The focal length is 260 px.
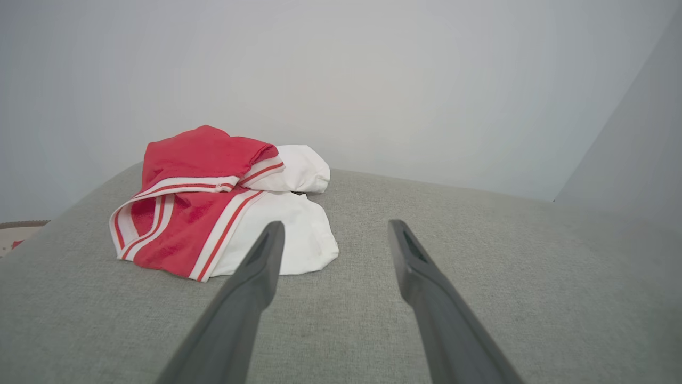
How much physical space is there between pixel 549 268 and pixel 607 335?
0.263 feet

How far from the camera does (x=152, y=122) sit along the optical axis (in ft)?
1.93

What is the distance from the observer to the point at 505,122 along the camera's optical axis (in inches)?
24.27

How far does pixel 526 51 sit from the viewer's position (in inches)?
21.24

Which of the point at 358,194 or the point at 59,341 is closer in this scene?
the point at 59,341

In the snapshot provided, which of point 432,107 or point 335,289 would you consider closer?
point 335,289

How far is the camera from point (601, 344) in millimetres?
224

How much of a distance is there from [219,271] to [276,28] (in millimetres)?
461

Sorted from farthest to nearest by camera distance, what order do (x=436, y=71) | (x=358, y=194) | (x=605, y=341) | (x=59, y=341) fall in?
(x=436, y=71) → (x=358, y=194) → (x=605, y=341) → (x=59, y=341)

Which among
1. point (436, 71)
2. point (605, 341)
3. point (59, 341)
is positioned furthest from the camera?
point (436, 71)

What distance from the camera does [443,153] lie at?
650mm

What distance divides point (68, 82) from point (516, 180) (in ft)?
3.57

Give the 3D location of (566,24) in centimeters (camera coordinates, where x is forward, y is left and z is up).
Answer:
(51.4, -47.0, 32.8)

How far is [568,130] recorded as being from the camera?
0.63m

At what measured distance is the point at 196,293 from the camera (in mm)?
218

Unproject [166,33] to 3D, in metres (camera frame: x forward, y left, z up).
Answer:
(0.490, 0.331, 0.289)

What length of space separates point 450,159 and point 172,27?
0.67 meters

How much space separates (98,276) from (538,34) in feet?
2.61

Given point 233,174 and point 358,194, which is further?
point 358,194

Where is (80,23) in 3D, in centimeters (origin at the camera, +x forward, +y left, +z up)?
(46.7, 49.0, 30.4)

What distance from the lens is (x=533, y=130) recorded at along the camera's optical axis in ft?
2.06

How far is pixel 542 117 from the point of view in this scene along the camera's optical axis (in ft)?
2.01

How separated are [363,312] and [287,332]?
64mm
